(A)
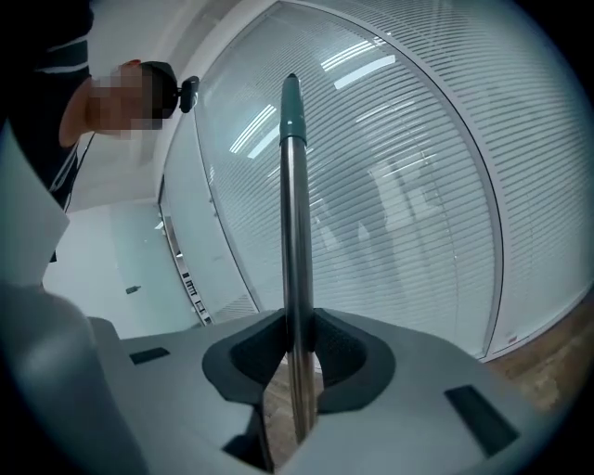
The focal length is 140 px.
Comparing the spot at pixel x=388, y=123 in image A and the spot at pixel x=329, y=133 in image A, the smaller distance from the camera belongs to the spot at pixel x=388, y=123 in image A.
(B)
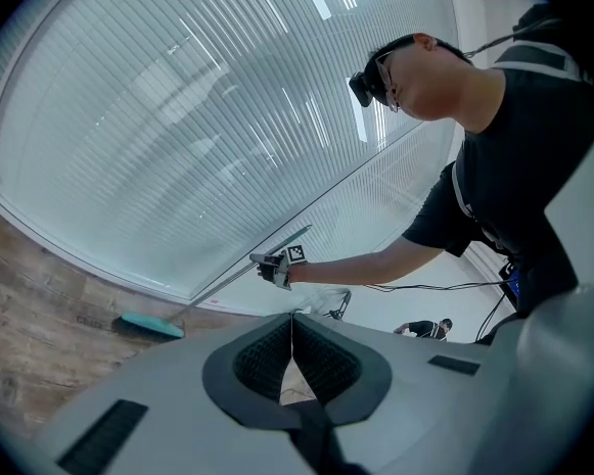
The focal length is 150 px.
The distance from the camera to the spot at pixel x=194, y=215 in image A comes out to 93.6 centimetres.
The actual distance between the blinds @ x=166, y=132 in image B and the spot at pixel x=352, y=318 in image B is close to 281.7 centimetres.
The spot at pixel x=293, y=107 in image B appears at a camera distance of 39.2 centimetres.
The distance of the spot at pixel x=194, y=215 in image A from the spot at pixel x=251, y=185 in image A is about 69.6 centimetres.
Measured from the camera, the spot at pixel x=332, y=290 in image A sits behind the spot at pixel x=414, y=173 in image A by 20.5 centimetres.
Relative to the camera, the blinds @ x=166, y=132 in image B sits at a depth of 28.2 centimetres.
